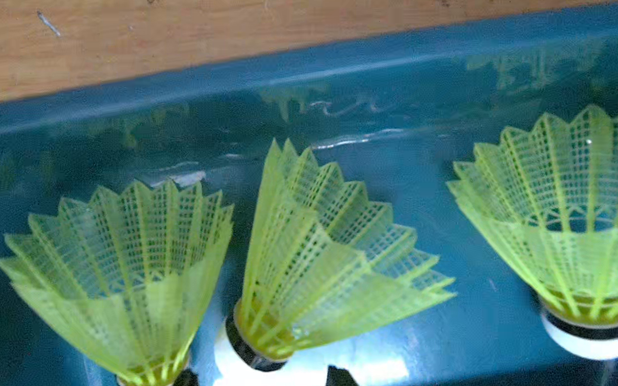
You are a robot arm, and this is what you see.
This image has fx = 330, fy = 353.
The camera sees the spot at pixel x=426, y=341 at a depth of 5.7 inches.
As the crow flies, the spot at pixel x=333, y=191 to the spot at pixel x=535, y=165 is 2.9 inches.
Judging by eye, the spot at pixel x=528, y=320 is 5.9 inches from the camera.
The estimated depth of the spot at pixel x=493, y=186 from the camera is 5.2 inches.
